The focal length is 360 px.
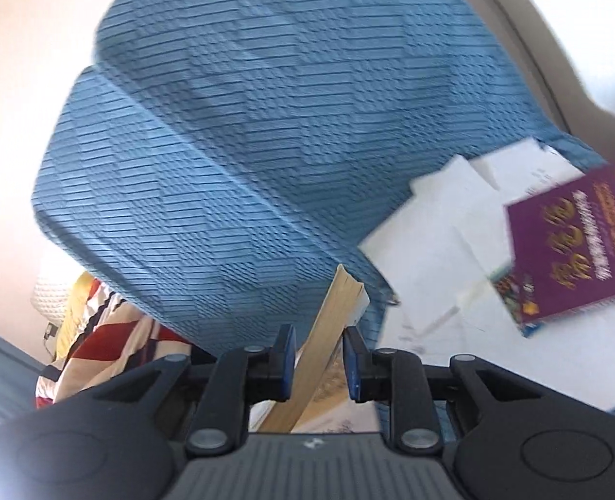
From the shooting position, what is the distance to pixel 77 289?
164.5 cm

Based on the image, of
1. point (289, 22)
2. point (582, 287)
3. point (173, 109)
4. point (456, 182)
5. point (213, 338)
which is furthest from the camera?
point (213, 338)

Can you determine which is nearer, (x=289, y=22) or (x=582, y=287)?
(x=582, y=287)

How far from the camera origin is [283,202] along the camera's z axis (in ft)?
1.442

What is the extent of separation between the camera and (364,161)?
1.406 ft

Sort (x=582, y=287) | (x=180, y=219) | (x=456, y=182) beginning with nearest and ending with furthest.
1. (x=582, y=287)
2. (x=456, y=182)
3. (x=180, y=219)

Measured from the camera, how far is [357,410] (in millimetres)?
404

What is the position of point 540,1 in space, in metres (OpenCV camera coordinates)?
(0.283, -0.306, 0.293)

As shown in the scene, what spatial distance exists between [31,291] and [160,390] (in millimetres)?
2712

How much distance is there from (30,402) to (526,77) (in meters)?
3.804

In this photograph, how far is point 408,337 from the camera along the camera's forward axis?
0.415 m

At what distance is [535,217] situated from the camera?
33.7cm

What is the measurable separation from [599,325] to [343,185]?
13.04 inches

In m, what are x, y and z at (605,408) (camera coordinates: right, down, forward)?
(0.240, 0.129, 0.196)

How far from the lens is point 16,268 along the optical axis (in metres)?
1.850

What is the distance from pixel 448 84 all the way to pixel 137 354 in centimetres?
72.6

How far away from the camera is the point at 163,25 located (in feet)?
1.068

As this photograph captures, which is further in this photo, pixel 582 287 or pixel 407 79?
pixel 407 79

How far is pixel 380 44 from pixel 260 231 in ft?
0.963

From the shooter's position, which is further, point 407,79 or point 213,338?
point 213,338

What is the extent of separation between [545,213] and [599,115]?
0.795 ft

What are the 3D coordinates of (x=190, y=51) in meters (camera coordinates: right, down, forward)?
(-0.132, -0.221, 0.345)

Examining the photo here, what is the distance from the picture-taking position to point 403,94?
0.375 metres
